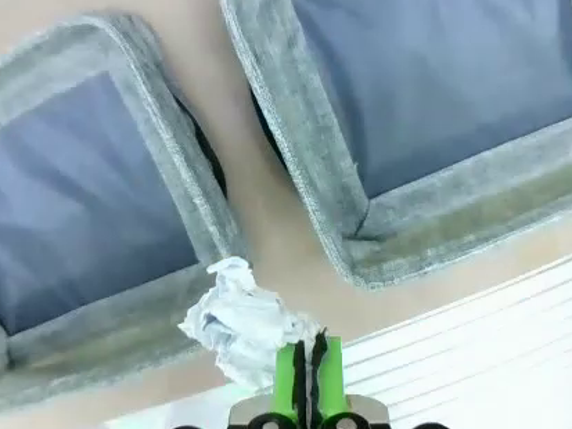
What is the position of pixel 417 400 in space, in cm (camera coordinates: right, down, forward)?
(17.7, 24.7, 62.4)

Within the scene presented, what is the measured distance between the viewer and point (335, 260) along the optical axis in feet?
0.984

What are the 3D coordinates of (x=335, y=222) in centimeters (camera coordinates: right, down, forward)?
(3.5, 0.5, 34.9)

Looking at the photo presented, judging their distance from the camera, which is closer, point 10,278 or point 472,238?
point 472,238

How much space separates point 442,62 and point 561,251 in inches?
7.89

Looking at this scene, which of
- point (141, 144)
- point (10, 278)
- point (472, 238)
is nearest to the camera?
point (472, 238)

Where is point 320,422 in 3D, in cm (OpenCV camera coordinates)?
(0.9, 5.0, 11.4)

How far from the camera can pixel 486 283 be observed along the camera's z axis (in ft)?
1.327

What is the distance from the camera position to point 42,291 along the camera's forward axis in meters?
0.388

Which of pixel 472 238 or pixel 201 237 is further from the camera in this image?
pixel 201 237

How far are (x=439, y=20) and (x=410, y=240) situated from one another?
15.8 cm

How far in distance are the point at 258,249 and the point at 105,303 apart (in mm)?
135

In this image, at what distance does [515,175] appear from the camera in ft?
1.181

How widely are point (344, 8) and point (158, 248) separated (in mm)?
221

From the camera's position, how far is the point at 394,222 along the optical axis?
370 mm

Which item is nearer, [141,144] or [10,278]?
[141,144]

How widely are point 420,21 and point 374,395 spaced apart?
18.57 inches

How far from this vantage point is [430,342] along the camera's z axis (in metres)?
0.591

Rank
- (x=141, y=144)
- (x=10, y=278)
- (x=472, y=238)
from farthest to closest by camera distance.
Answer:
(x=10, y=278), (x=141, y=144), (x=472, y=238)

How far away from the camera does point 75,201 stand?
1.184ft

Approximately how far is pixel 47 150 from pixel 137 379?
0.221 m

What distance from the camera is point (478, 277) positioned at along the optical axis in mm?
403

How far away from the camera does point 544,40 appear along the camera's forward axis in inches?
12.84
